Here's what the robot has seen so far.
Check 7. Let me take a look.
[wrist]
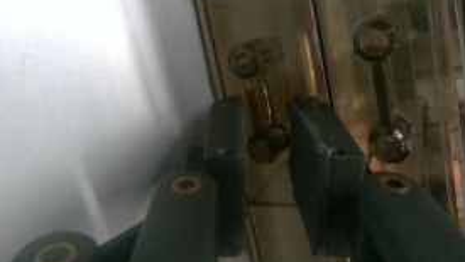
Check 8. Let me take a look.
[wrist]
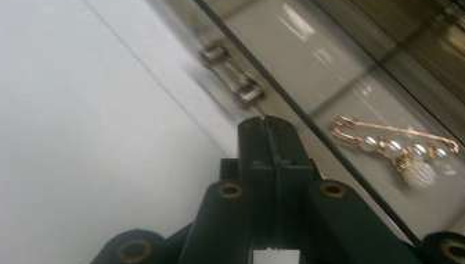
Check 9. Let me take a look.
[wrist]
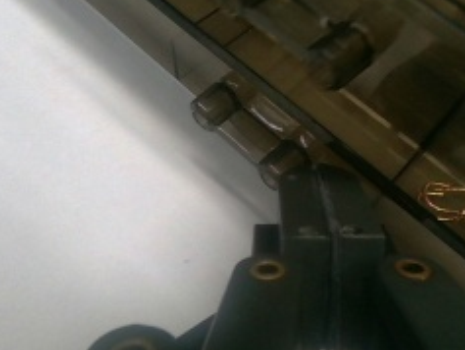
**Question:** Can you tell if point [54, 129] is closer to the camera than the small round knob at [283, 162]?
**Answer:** No

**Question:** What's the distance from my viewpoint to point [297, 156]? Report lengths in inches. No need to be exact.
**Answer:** 4

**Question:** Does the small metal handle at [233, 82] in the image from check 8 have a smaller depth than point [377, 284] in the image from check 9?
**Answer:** No

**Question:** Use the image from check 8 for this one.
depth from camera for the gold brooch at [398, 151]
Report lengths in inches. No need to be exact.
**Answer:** 6

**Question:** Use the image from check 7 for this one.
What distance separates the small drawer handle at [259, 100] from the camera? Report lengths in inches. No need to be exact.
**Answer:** 4

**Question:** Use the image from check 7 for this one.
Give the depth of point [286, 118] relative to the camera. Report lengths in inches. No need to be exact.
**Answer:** 4

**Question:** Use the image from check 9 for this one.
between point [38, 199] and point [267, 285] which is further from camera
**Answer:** point [38, 199]

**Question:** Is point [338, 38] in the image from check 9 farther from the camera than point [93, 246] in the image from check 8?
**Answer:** No

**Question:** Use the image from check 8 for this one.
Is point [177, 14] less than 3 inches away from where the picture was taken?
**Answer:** No

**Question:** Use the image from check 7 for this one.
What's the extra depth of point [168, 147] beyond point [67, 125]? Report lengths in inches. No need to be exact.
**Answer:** 1

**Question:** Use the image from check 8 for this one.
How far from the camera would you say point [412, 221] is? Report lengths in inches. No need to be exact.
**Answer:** 5

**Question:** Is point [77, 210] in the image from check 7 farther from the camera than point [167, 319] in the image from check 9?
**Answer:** No

